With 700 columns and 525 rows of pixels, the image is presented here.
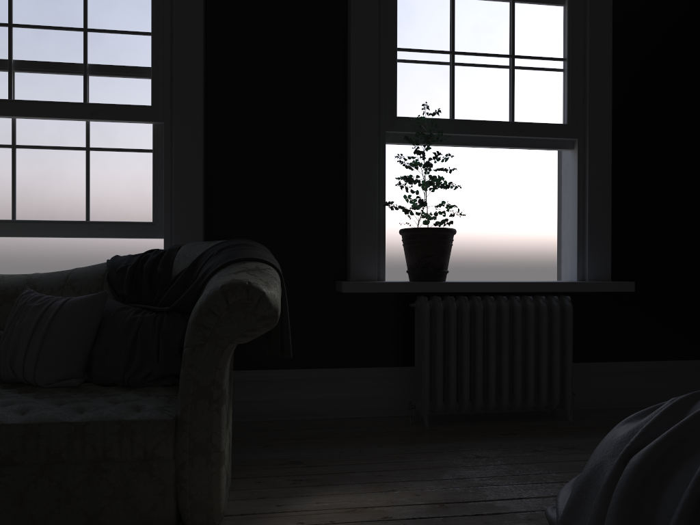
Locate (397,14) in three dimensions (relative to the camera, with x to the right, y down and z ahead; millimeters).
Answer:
(316, -1726, 4025)

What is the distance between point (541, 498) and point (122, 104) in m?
3.20

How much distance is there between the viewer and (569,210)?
4484 mm

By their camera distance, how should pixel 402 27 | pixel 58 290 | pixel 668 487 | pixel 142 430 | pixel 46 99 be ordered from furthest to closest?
pixel 402 27 > pixel 46 99 > pixel 58 290 > pixel 142 430 > pixel 668 487

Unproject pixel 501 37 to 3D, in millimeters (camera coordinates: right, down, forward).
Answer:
(1035, -1622, 4141)

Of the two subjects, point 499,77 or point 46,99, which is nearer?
point 46,99

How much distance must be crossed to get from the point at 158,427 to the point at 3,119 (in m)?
2.51

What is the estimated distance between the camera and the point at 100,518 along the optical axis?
220cm

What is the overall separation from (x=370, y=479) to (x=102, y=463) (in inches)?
47.4

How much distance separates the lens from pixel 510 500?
2.61 meters

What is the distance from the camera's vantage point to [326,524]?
7.66 feet

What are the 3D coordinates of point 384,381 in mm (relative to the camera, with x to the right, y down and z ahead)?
(233, 723, 4090)

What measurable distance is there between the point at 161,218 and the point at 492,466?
8.01ft

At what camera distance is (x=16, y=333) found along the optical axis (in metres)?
2.79

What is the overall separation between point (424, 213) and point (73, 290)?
220 centimetres

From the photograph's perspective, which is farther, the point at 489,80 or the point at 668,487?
the point at 489,80

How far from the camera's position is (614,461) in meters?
1.76

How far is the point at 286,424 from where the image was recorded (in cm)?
386

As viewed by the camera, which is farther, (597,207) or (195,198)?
(597,207)

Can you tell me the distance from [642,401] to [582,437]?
109 cm

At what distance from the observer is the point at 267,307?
2305mm

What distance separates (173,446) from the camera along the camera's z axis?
2.30m

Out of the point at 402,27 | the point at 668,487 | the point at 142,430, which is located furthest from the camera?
the point at 402,27
